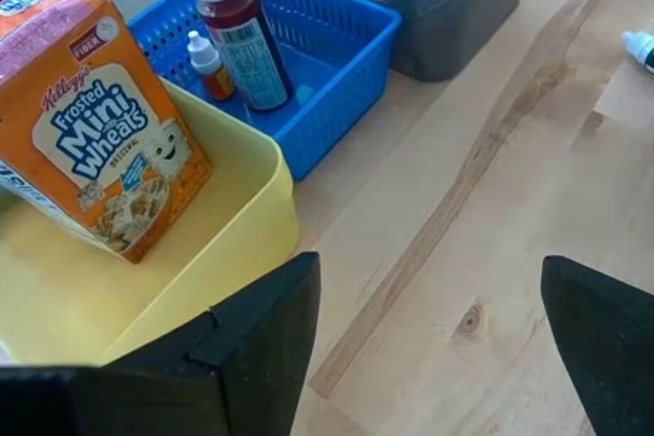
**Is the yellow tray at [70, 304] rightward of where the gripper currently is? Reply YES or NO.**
NO

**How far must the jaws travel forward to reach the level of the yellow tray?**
4.5 inches

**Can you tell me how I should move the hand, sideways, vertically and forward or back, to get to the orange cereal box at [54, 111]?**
Left 5.7 inches, then up 0.9 inches, then forward 3.4 inches

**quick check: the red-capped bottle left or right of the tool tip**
Left

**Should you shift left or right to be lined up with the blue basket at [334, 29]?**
Left

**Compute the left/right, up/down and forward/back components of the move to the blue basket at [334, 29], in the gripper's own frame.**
Left 1.9 inches, then up 2.1 inches, then forward 8.6 inches

